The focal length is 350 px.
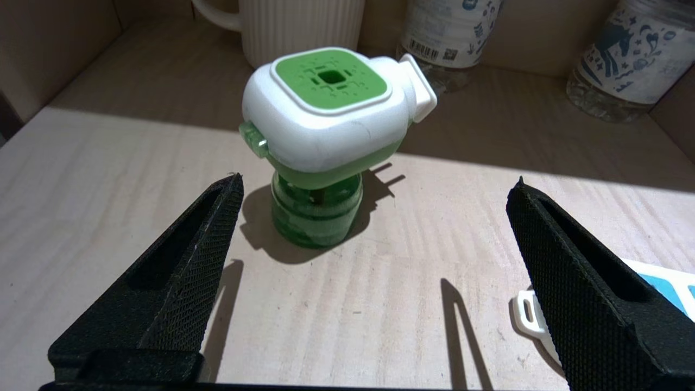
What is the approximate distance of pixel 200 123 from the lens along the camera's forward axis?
0.23 meters

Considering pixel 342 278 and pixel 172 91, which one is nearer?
pixel 342 278

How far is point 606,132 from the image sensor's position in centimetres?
28.6

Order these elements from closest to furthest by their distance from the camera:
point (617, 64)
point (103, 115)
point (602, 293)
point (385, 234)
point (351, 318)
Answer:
point (602, 293)
point (351, 318)
point (385, 234)
point (103, 115)
point (617, 64)

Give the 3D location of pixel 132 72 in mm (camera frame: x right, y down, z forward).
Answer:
(-154, -91, 250)

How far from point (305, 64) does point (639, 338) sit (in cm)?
12.4

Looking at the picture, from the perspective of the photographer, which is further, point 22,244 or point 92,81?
point 92,81

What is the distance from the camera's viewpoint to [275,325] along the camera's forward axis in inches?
5.83

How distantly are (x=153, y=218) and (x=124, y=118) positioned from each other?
8.6 cm

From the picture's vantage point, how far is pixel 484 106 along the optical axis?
0.940 feet

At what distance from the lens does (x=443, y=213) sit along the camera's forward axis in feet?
0.67

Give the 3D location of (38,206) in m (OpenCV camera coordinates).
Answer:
(-0.149, 0.003, 0.169)

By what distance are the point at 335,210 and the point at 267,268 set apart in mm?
43

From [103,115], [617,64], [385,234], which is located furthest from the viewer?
[617,64]

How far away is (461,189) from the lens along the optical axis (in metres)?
0.22

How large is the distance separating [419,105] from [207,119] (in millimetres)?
145

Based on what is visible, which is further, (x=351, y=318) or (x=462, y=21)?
(x=462, y=21)

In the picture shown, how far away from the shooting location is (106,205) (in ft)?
0.57

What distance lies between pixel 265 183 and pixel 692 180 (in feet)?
1.01

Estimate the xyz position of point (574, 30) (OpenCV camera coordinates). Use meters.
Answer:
(0.201, -0.150, 0.308)

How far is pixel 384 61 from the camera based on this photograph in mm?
143

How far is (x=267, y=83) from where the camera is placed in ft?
0.40

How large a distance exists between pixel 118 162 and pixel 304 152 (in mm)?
138
